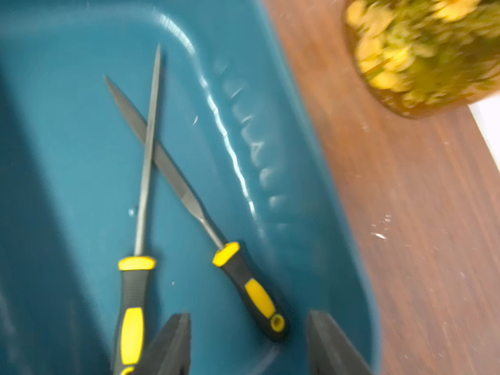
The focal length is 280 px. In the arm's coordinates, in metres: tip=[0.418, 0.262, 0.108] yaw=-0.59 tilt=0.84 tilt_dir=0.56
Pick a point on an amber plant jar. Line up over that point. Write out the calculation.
Amber plant jar: at (483, 6)
Spot straight below the gripper: (185, 300)
Error right in the image ≈ 0.147 m
Error up in the image ≈ 0.162 m
Image right, in the arm's axes = (cos(yaw), sin(yaw)) = (cos(-0.59), sin(-0.59)) = (0.831, -0.556)
Image up, in the arm's axes = (-sin(yaw), cos(yaw)) = (0.556, 0.831)
Move = error right · image right + error up · image up = 0.147 · (0.831, -0.556) + 0.162 · (0.556, 0.831) = (0.212, 0.053) m
Target = tip + move = (0.418, 0.262) + (0.212, 0.053) = (0.630, 0.315) m
Length of the move = √(0.212² + 0.053²) = 0.219 m
Lined up before the move (within 0.02 m)? 0.219 ≥ 0.02, so no
